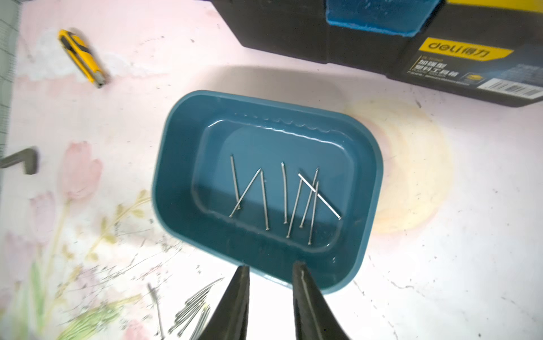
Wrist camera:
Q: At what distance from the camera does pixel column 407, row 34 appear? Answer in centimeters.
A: 13.4 centimeters
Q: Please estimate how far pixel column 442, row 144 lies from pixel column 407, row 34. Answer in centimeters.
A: 13.8 centimeters
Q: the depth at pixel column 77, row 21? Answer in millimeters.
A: 383 millimeters
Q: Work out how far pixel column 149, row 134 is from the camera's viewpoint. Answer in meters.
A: 0.323 meters
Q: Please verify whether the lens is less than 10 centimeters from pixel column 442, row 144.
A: no
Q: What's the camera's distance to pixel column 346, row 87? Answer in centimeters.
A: 24.0 centimeters
